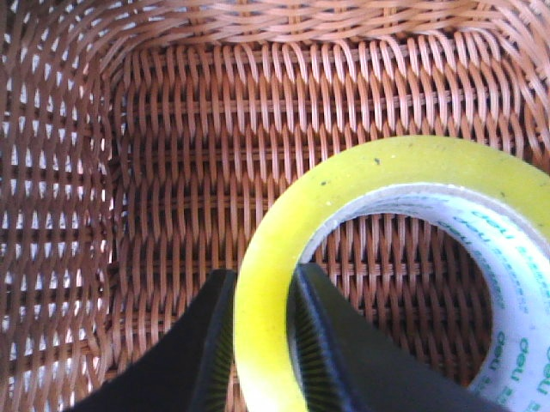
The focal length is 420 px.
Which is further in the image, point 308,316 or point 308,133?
point 308,133

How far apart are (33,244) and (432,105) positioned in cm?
16.7

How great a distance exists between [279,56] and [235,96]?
0.089 feet

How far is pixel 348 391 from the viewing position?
0.061 m

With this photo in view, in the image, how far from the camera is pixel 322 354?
0.253 feet

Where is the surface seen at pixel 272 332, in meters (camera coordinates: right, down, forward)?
(-0.001, 0.036, 0.105)

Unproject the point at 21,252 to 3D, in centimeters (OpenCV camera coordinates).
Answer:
(-9.0, 2.3, 15.0)

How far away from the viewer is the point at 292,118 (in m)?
0.185

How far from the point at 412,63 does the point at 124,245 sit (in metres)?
0.147

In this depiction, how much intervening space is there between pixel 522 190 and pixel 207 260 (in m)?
0.120

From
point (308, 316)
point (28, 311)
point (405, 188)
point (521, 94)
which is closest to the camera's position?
point (308, 316)

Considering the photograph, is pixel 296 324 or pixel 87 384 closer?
pixel 296 324

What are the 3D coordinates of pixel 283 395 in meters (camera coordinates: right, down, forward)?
(0.002, 0.050, 0.101)

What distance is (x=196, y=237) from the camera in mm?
180

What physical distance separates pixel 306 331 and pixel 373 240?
87 mm

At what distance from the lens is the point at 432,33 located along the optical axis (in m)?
0.186

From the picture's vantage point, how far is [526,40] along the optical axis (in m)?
0.167

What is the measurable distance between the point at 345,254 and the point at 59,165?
0.120 metres

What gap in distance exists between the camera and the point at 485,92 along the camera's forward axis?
0.588 feet

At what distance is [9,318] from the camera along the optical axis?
0.471ft

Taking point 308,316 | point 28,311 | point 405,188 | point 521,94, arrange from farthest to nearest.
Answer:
point 521,94
point 28,311
point 405,188
point 308,316

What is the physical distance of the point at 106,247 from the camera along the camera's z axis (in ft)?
0.590

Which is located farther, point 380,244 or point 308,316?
point 380,244
